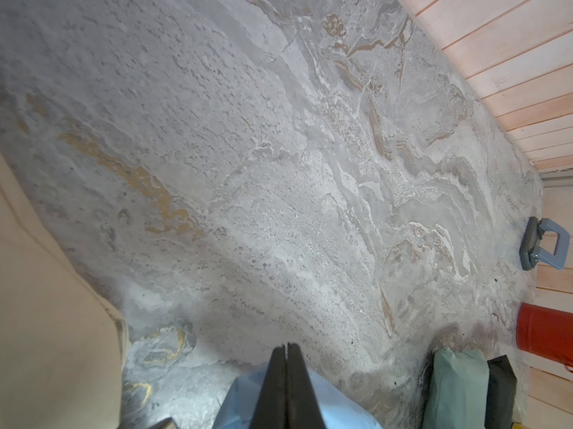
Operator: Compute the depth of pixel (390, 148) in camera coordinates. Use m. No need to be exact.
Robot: about 0.23 m
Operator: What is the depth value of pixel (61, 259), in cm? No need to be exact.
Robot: about 10 cm
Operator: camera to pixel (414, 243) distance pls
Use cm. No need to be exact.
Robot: about 26 cm
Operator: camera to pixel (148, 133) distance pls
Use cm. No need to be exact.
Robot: about 12 cm
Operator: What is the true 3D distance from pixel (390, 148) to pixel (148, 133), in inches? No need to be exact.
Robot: about 8 in
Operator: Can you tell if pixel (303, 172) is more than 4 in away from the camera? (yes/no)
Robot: yes
